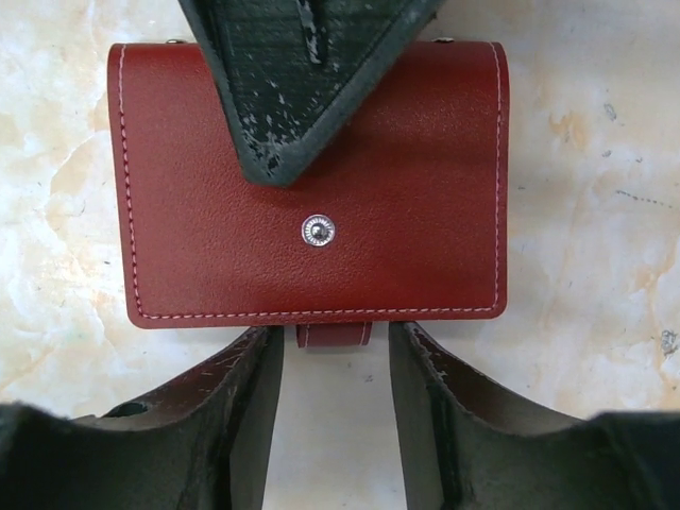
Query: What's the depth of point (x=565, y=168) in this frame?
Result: Somewhere near 14.8 centimeters.
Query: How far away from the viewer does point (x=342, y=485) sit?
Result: About 16.6 centimeters from the camera.
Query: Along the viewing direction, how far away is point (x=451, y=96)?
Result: 11.9 centimeters from the camera.
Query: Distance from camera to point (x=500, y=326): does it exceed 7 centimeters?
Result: yes
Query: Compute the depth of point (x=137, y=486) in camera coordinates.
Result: Around 4.9 centimeters.
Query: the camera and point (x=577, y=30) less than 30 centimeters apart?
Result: yes
